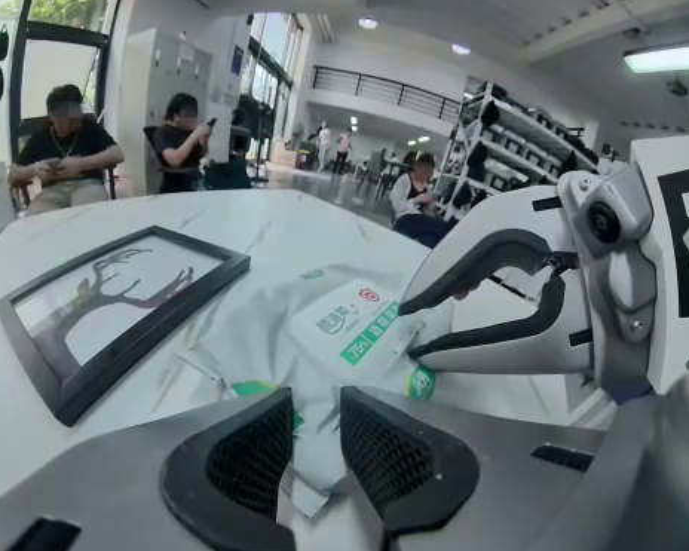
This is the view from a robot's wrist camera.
[request] What's the distance from my viewpoint to the label at (355, 324)?
a: 137 mm
b: 37 mm
c: 71 mm
[reply] a
[request] Checking: how far is the spot at pixel (245, 113) from my camera right now?
a: 2032 mm
b: 3179 mm
[reply] b
[request] Need depth of the spot at pixel (499, 327) from the camera.
a: 299 mm
b: 65 mm
c: 108 mm
d: 180 mm
[reply] c
[request] Looking at this photo, is the spot at pixel (397, 366) farther from the camera than the spot at pixel (288, 250)?
a: Yes
b: No
[reply] b
[request] is the spot at pixel (364, 377) nearer to camera compared to the spot at pixel (104, 214)
a: No
b: Yes
[reply] b
[request] Tell me how far into the scene the spot at pixel (322, 369) sits, measured from the camera.
a: 236 mm
b: 112 mm
[reply] b
[request] Distance, the spot at pixel (104, 214) to the label at (355, 324)?
a: 420 mm
b: 890 mm
[reply] a
